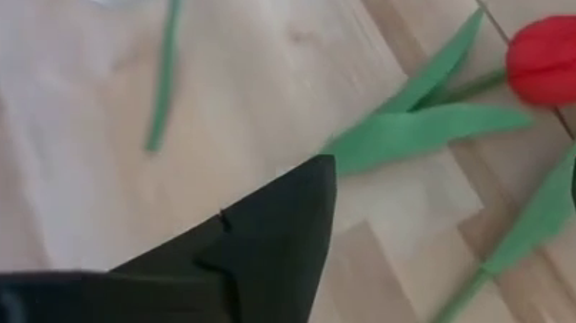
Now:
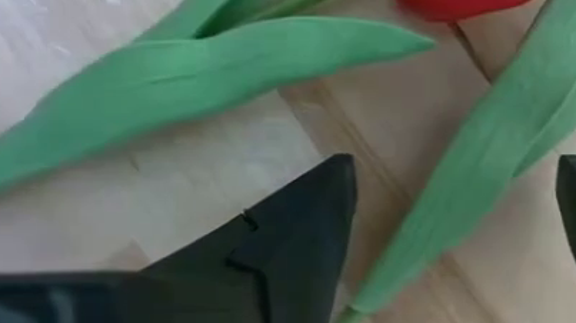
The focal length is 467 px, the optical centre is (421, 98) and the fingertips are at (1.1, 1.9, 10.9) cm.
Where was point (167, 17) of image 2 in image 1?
[390, 99]
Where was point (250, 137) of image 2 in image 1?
[428, 168]
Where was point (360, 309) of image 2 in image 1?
[487, 269]
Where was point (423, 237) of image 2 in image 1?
[525, 232]
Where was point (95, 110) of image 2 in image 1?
[358, 147]
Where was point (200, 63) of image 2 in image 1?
[408, 126]
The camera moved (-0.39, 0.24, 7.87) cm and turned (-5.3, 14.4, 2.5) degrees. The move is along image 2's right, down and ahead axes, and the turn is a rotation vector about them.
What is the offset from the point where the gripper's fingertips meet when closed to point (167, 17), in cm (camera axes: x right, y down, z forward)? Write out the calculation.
Match in image 1: (390, 99)
Lens distortion: small
Corrected for the turn = (390, 99) rotated by (5.3, -14.4, -2.5) degrees = (266, 59)
Parallax in x = 266 - 167 = 99 px
Pixels from centre = 266 - 421 = -155 px
Depth = (focal length * move right - pixels from centre * move ahead) / parallax = (467 * (-0.39) - (-155) * 7.87) / 99 = (-182.13 - (-1219.85)) / 99 = 1037.72 / 99 = 10.5 cm
Right of the camera = (x - centre x) * depth / focal length = (167 - 421) * 10.5 / 467 = -5.7 cm
Down from the camera = (y - centre y) * depth / focal length = (17 - 98) * 10.5 / 467 = -1.8 cm
Offset = (right, down, depth) - fingertips = (-5.7, -1.8, 10.5) - (1.1, 1.9, 10.9) = (-6.8, -3.7, -0.4) cm
Between the fingers? no
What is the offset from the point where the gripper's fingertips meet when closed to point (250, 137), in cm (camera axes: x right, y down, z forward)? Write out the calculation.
Match in image 1: (428, 168)
Lens distortion: small
Corrected for the turn = (428, 168) rotated by (5.3, -14.4, -2.5) degrees = (311, 128)
Parallax in x = 311 - 250 = 61 px
Pixels from centre = 311 - 421 = -110 px
Depth = (focal length * move right - pixels from centre * move ahead) / parallax = (467 * (-0.39) - (-110) * 7.87) / 61 = (-182.13 - (-865.7)) / 61 = 683.57 / 61 = 11.2 cm
Right of the camera = (x - centre x) * depth / focal length = (250 - 421) * 11.2 / 467 = -4.1 cm
Down from the camera = (y - centre y) * depth / focal length = (137 - 98) * 11.2 / 467 = 0.9 cm
Offset = (right, down, depth) - fingertips = (-4.1, 0.9, 11.2) - (1.1, 1.9, 10.9) = (-5.2, -1.0, 0.3) cm
Between the fingers? no
